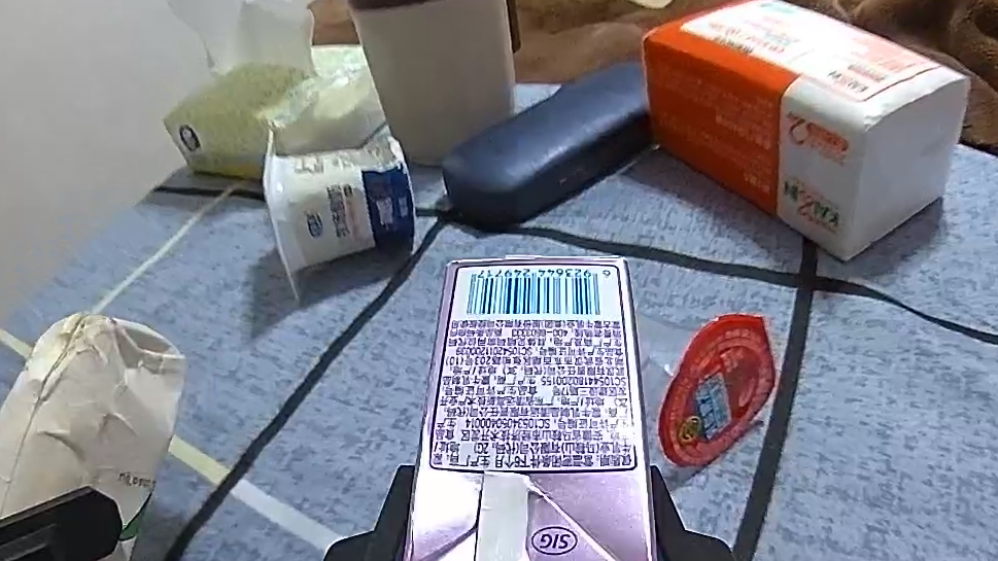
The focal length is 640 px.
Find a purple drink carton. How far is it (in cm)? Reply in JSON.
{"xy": [531, 531], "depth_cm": 8.6}
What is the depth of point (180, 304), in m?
0.280
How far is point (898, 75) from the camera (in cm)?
20.2
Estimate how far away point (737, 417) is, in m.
0.180
